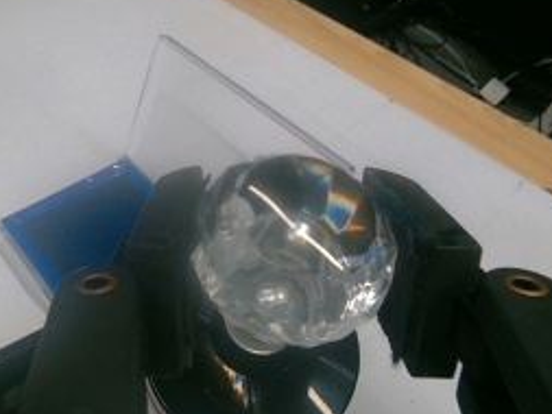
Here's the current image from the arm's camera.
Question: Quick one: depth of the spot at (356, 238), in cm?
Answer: 8.4cm.

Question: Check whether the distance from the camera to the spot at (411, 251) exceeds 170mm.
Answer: No.

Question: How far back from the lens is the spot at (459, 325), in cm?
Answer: 8.0cm.

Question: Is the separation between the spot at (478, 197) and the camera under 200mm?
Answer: No.

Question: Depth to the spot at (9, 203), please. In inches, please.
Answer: 11.1in.

